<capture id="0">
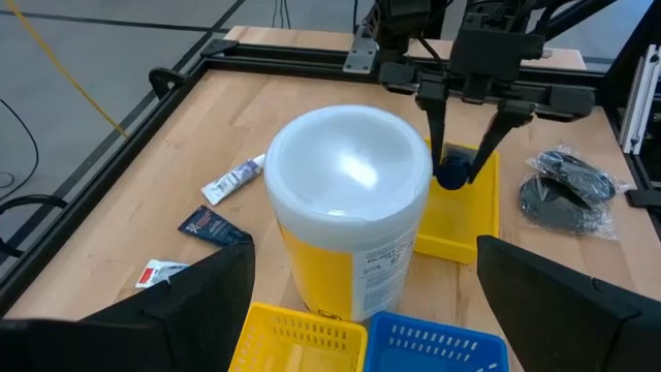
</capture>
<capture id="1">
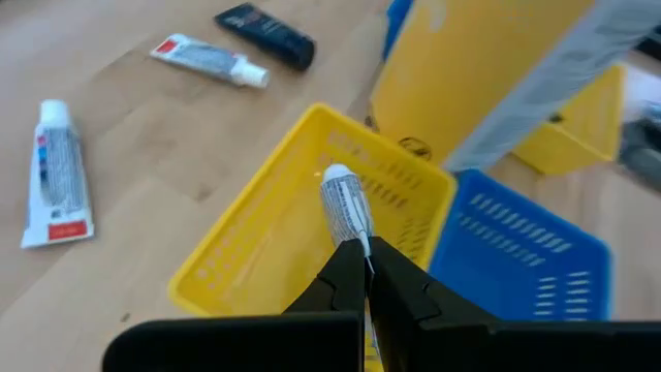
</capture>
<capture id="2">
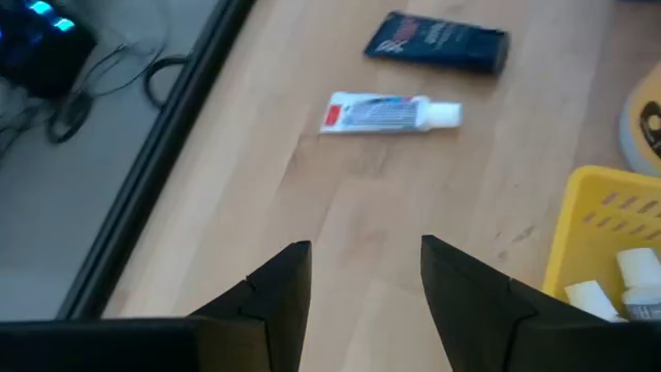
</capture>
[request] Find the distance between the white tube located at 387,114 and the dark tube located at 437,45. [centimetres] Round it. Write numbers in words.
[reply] Six centimetres.
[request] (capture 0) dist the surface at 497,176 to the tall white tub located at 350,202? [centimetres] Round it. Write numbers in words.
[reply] Twenty-eight centimetres.
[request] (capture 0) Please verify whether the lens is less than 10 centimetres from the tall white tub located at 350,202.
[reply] No.
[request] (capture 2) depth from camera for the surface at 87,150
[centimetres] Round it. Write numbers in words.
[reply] One hundred sixty-nine centimetres.
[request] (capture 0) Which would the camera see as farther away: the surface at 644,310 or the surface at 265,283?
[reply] The surface at 265,283.
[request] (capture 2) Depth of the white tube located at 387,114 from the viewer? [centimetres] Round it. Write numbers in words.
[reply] Twenty-four centimetres.
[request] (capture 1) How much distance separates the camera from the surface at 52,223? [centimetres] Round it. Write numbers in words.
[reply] Twenty-one centimetres.
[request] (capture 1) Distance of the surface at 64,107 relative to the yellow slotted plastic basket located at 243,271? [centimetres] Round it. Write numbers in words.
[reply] Seventeen centimetres.
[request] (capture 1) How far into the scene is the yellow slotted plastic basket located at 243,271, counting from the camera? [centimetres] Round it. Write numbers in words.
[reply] Twenty-two centimetres.
